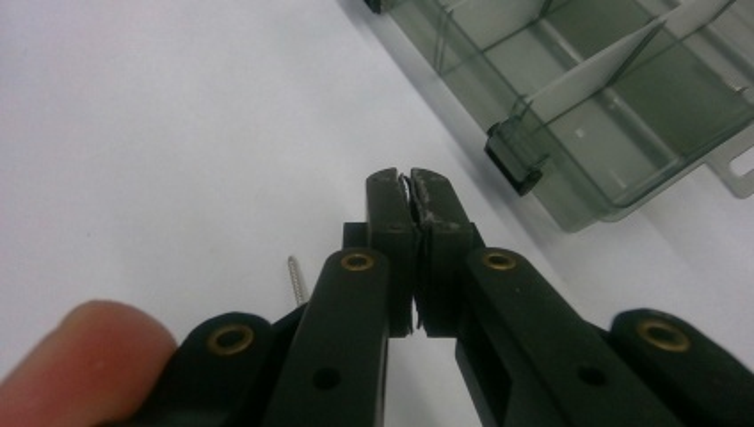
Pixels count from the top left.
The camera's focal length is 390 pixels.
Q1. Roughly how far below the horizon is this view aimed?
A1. 74°

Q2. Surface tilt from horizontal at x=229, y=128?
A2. 0°

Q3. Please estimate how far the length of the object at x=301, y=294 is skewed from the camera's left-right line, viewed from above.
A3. 72°

